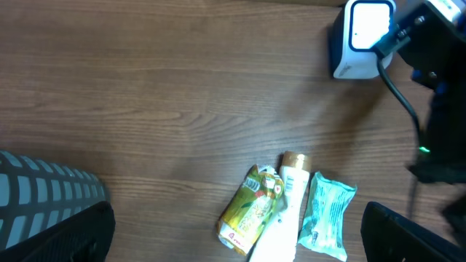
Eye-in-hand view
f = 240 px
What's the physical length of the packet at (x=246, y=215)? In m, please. Best guess, 0.136 m.
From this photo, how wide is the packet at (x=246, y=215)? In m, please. About 0.065 m across.
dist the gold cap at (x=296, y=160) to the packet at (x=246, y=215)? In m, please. They're about 0.116 m apart.
